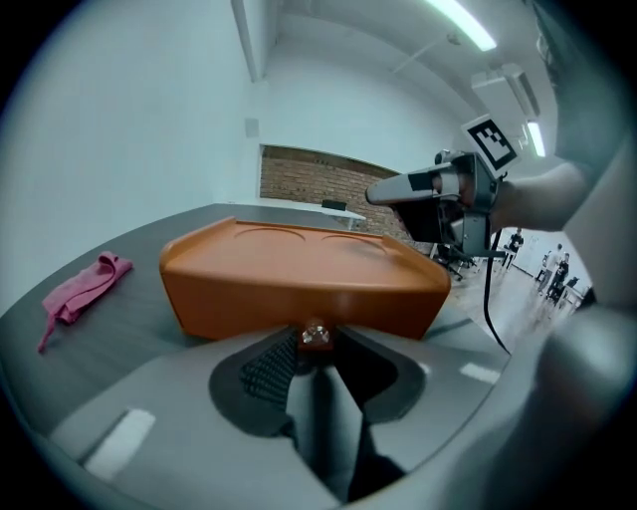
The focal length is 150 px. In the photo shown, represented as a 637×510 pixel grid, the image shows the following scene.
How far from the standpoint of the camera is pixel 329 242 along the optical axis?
0.152m

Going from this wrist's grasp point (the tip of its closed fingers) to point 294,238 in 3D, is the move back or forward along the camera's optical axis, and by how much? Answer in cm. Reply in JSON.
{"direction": "forward", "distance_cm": 4.9}

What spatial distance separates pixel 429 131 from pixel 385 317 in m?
2.804

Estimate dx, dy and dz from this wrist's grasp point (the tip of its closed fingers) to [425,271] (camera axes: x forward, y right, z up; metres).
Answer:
(0.018, 0.102, 0.035)

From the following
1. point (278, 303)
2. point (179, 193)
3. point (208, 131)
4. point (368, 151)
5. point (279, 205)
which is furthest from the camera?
point (368, 151)

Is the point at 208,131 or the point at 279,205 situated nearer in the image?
the point at 208,131

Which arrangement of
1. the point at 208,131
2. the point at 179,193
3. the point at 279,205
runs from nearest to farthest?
the point at 179,193 < the point at 208,131 < the point at 279,205

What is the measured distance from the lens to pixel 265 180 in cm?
163.4

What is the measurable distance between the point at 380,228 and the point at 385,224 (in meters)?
0.100

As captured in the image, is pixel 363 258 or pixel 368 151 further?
pixel 368 151

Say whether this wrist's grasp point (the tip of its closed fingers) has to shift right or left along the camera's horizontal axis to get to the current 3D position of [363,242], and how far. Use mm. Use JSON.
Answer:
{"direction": "right", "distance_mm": 56}

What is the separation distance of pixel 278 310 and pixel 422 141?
2680 mm

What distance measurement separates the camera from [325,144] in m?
1.486

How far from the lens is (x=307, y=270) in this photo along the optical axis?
4.27 inches

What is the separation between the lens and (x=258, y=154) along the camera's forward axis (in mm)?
1394

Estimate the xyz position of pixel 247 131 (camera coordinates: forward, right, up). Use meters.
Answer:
(1.203, -0.663, 1.210)

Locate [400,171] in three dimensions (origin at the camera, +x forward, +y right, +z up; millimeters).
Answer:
(1729, 1176, 1089)

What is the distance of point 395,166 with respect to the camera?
169.1 cm

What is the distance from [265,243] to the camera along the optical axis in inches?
5.36

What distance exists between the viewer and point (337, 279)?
4.11 inches

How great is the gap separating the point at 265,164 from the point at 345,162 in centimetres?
97.5

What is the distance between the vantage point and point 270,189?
1.685 m

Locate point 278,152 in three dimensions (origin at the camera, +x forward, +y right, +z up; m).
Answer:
(1.533, -0.407, 1.148)

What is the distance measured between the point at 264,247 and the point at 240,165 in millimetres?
1591

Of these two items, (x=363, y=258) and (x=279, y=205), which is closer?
(x=363, y=258)

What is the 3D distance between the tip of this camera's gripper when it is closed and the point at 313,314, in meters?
0.014

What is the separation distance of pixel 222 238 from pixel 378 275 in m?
0.158
